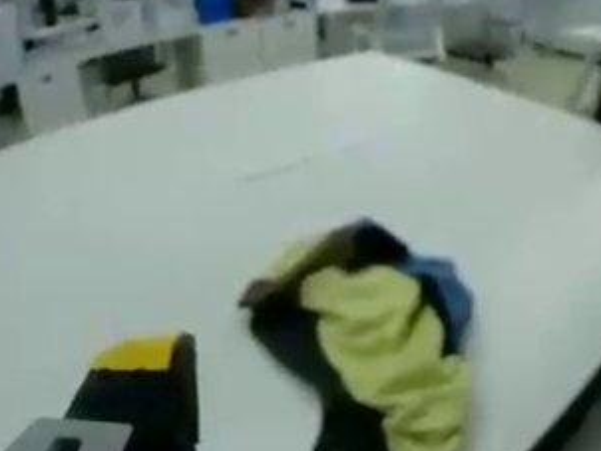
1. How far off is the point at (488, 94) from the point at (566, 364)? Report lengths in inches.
About 33.3 inches, straight-line.
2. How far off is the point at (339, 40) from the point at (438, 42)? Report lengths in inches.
About 27.9 inches, straight-line.
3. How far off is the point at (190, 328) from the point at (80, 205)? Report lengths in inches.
About 15.2 inches, straight-line.
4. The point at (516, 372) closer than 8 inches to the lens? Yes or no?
no
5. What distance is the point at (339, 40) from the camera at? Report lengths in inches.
That's 108.5 inches.
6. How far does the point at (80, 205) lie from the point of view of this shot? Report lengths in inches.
Maybe 27.0 inches.
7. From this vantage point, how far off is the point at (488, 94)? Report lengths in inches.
The point at (488, 94) sits about 38.8 inches away.
